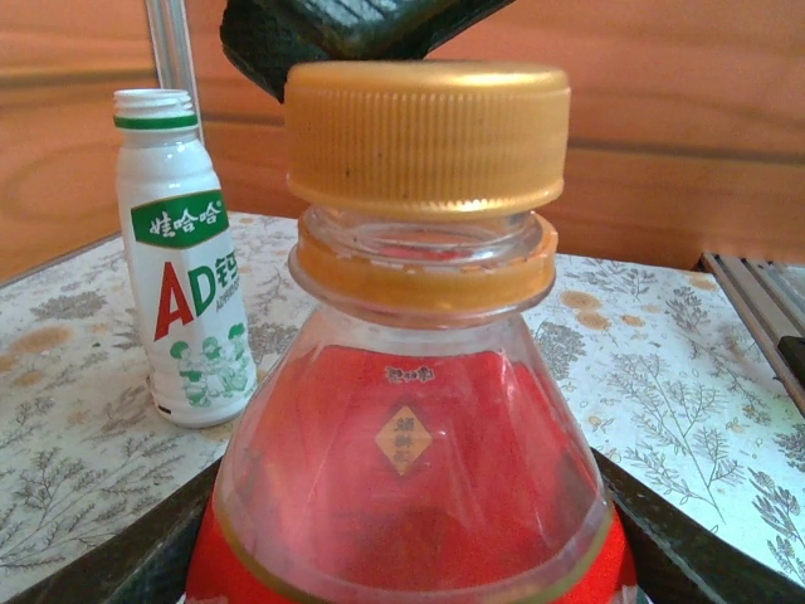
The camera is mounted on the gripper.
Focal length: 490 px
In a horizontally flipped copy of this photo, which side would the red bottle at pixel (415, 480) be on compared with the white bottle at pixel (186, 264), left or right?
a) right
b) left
b
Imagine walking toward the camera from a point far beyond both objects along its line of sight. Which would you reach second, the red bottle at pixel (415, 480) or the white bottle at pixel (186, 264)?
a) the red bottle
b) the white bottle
a
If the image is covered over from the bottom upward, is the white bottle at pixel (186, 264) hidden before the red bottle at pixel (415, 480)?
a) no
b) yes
a
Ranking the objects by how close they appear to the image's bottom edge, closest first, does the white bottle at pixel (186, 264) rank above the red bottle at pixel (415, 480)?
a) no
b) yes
a
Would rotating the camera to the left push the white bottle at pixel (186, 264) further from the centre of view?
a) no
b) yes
a
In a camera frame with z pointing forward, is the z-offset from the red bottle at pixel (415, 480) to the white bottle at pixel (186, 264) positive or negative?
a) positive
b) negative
a
